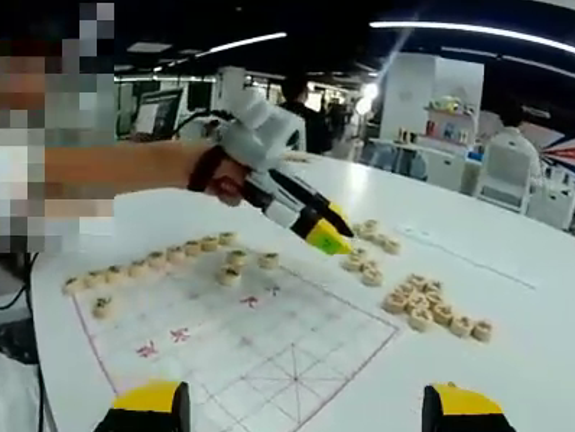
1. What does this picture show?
Someone is holding a gripper over a white table where Chinese chess pieces are being set out on a board sheet.
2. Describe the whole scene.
A white table in an office-like room holds a sheet printed with a red grid, with round wooden pieces lined up on it and more in piles beside it. A person's arm reaches in from the left with a hand-held gripper that has black and yellow fingers. Desks, shelves, chairs and people are visible in the background under bright ceiling lights.
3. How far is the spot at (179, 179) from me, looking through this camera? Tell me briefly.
35 centimeters, roughly.
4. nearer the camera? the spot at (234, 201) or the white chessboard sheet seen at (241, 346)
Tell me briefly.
The white chessboard sheet seen at (241, 346) is nearer.
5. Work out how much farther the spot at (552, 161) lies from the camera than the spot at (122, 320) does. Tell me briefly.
The gap is 345 centimeters.
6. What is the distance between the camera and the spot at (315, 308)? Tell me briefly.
Approximately 31 centimeters.
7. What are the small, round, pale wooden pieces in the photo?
They look like Chinese chess pieces.
